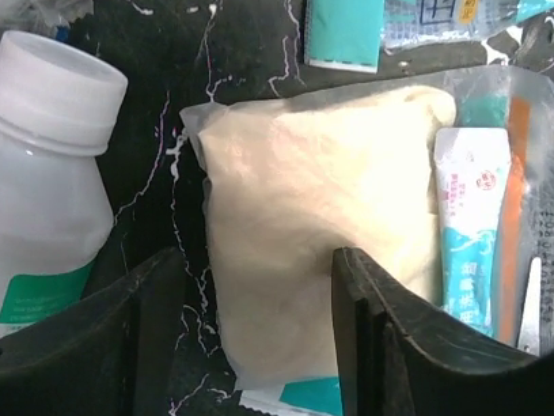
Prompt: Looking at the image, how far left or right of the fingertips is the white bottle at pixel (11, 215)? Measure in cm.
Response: 5.2 centimeters to the left

